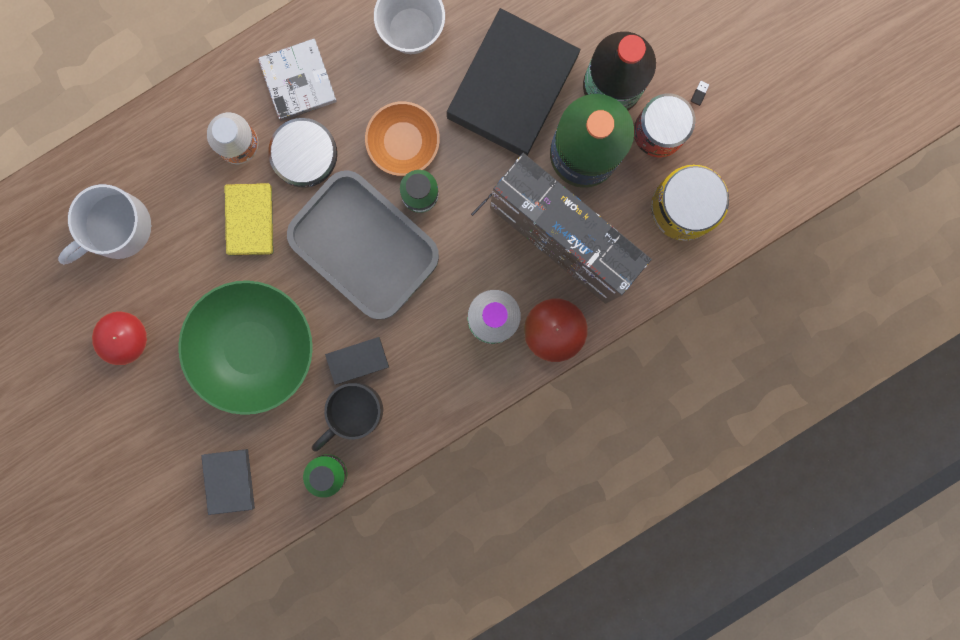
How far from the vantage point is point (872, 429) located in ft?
9.62

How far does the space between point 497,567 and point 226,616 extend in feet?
1.46

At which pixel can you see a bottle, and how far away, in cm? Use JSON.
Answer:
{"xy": [232, 138], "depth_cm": 249.3}

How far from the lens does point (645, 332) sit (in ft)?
11.09

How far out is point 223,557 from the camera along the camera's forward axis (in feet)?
8.61

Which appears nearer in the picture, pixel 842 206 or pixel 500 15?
pixel 500 15

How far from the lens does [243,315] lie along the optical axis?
2.63 m

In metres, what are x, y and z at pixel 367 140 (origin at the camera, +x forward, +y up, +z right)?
(2.606, 0.225, -0.141)

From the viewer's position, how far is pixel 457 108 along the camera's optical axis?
256.8 cm

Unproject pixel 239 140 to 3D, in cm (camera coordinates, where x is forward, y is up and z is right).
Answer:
(251.9, 21.7, -29.1)

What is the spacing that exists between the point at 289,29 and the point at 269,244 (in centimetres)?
27.7

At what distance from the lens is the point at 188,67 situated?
8.659 feet

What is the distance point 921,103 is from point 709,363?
83.4 cm

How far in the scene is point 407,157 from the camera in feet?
8.64

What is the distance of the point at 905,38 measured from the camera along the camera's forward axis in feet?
8.69

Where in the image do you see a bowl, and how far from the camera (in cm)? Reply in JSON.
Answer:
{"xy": [402, 138], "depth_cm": 263.5}

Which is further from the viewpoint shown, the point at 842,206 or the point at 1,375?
the point at 842,206

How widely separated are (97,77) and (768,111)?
4.072 ft
